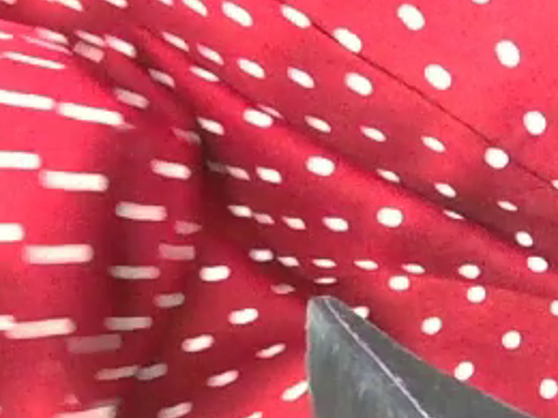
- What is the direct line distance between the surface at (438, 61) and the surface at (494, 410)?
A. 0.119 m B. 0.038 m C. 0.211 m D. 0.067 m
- A
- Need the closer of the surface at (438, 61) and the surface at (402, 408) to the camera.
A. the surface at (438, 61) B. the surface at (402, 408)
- B
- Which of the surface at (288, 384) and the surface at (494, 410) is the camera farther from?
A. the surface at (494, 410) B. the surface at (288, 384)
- B
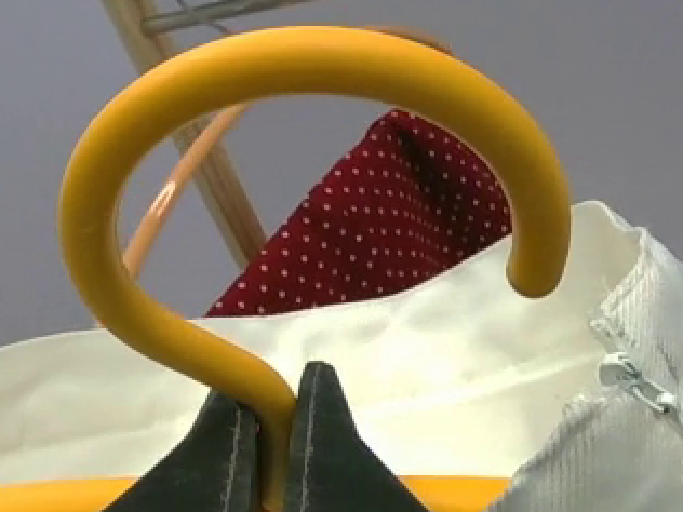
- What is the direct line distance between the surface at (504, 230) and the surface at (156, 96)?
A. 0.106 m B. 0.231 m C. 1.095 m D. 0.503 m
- D
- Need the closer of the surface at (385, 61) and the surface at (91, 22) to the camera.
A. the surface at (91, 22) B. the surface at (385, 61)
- B
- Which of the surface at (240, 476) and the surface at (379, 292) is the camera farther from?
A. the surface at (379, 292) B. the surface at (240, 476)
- A
